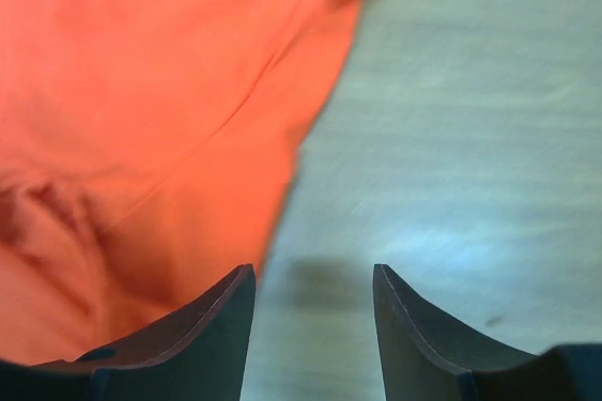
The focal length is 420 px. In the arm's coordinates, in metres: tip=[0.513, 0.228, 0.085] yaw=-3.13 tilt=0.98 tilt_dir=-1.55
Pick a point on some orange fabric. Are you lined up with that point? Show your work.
Orange fabric: pixel (156, 89)
Going straight down, the gripper lands at: (318, 271)
Offset right in the picture ≈ -0.083 m
Offset up in the picture ≈ 0.094 m
Picture right, in the arm's axes = (cos(yaw), sin(yaw)) = (cos(-3.13), sin(-3.13)) = (-1.000, -0.012)
Picture up, in the arm's axes = (-sin(yaw), cos(yaw)) = (0.012, -1.000)
Move = offset right × picture right + offset up × picture up = -0.083 × (-1.000, -0.012) + 0.094 × (0.012, -1.000) = (0.084, -0.093) m
Goal = tip + move = (0.513, 0.228) + (0.084, -0.093) = (0.597, 0.135) m
Distance to move = √(0.084² + (-0.093)²) = 0.125 m
Lined up (within 0.02 m)? 0.125 ≥ 0.02, so no
